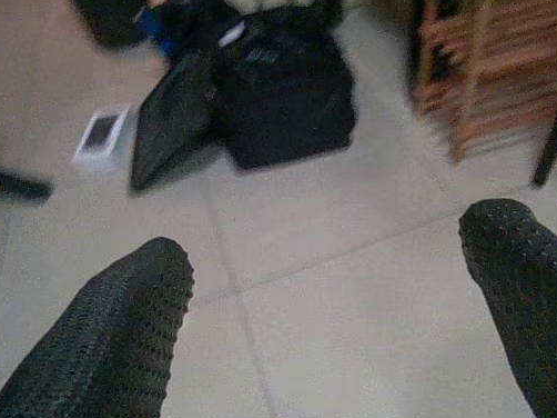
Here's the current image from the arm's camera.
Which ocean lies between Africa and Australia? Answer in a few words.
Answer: The Indian Ocean
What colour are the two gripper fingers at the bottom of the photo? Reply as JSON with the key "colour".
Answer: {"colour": "black"}
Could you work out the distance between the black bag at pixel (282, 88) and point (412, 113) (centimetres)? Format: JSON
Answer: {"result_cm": 39.2}
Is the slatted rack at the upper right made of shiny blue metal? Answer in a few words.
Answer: No, it's brown and looks wooden.
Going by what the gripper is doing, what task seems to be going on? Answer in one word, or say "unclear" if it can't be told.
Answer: Unclear
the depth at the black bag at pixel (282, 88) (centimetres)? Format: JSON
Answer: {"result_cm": 96.6}
